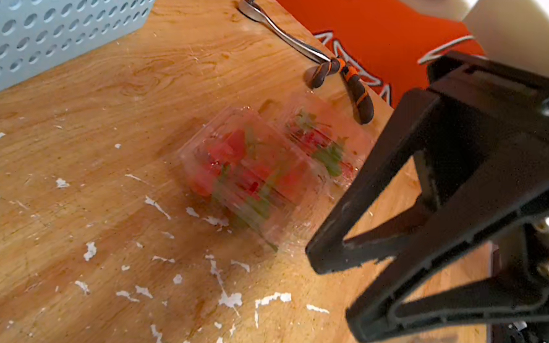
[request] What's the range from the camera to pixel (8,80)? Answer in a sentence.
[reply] In this image, the depth of pixel (8,80) is roughly 255 millimeters.
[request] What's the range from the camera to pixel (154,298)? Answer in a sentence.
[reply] In this image, the depth of pixel (154,298) is roughly 229 millimeters.
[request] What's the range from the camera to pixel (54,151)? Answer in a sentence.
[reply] In this image, the depth of pixel (54,151) is roughly 256 millimeters.
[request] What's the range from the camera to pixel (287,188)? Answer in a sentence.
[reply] In this image, the depth of pixel (287,188) is roughly 303 millimeters.
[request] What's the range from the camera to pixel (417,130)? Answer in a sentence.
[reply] In this image, the depth of pixel (417,130) is roughly 172 millimeters.
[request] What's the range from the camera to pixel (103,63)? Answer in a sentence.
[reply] In this image, the depth of pixel (103,63) is roughly 335 millimeters.
